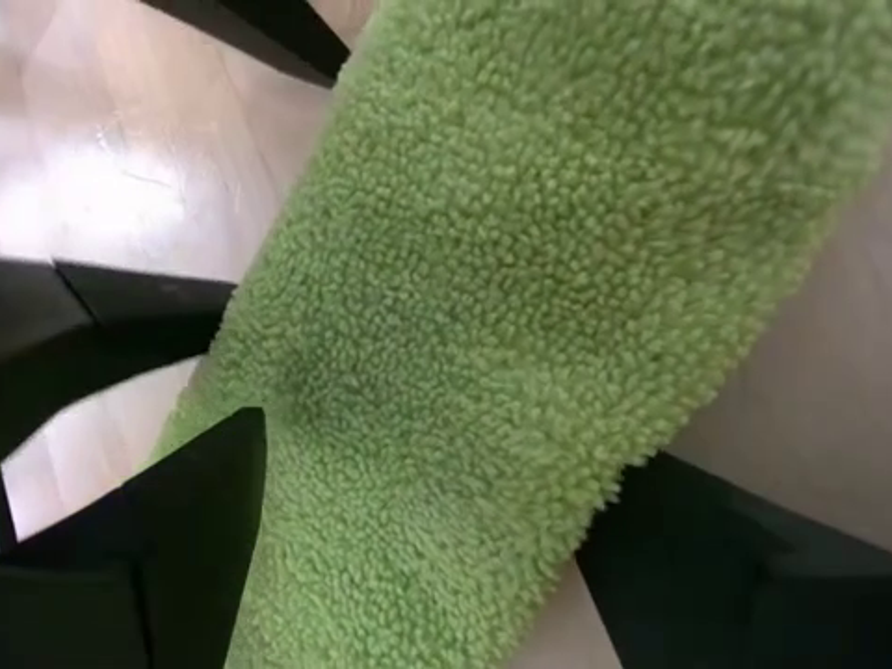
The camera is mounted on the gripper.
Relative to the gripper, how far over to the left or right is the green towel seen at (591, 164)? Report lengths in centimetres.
Estimate: 1.9 centimetres right.
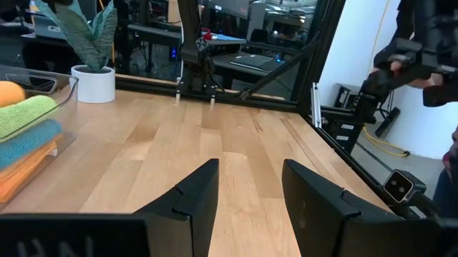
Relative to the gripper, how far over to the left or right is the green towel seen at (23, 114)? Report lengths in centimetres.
Estimate: 26.5 centimetres left.
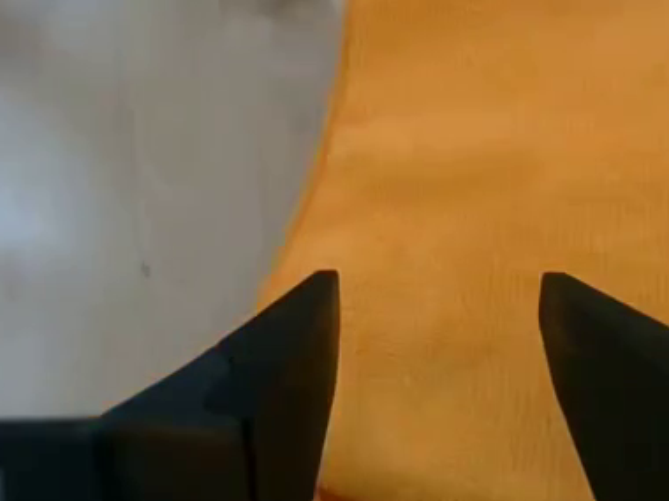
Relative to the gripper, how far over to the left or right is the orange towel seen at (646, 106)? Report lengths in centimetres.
Estimate: 6.5 centimetres right.
